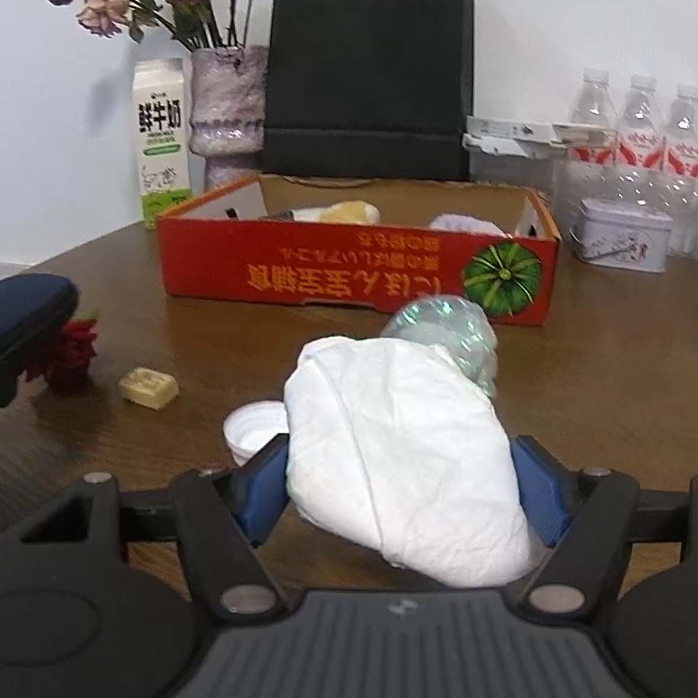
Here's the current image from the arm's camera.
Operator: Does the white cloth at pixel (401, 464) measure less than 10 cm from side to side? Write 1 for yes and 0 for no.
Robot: 1
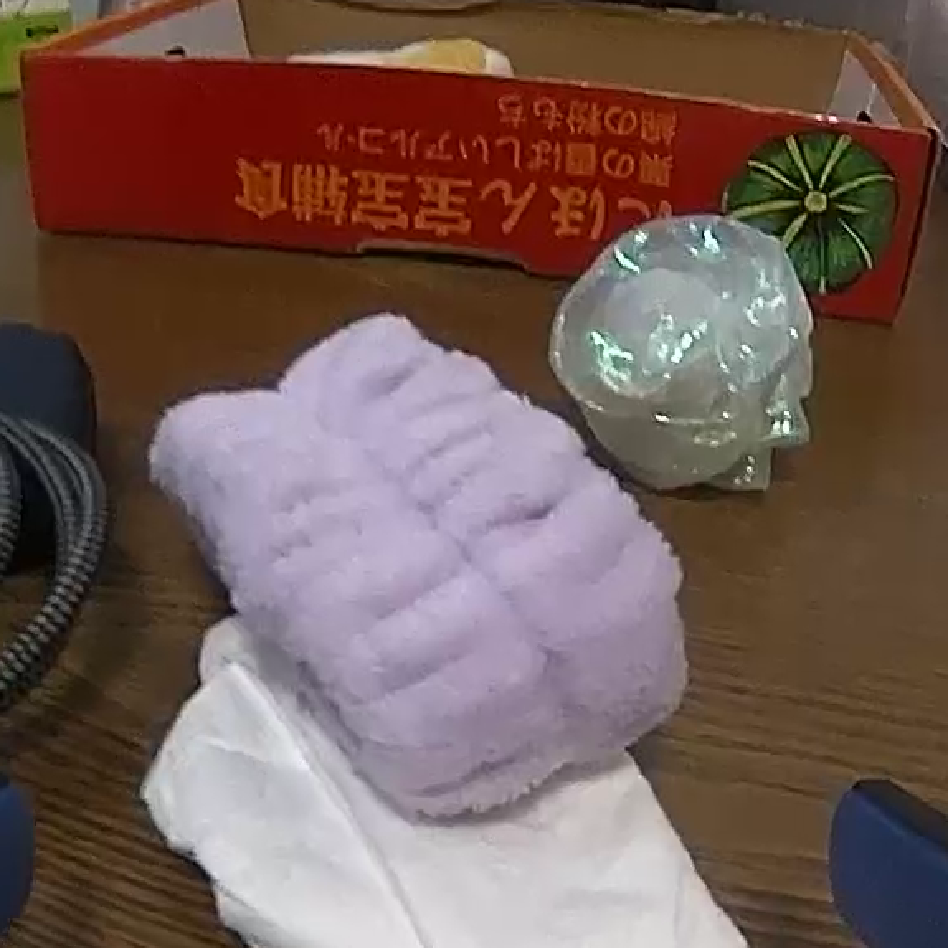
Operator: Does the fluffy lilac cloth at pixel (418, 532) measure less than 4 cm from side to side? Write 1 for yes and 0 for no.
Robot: 0
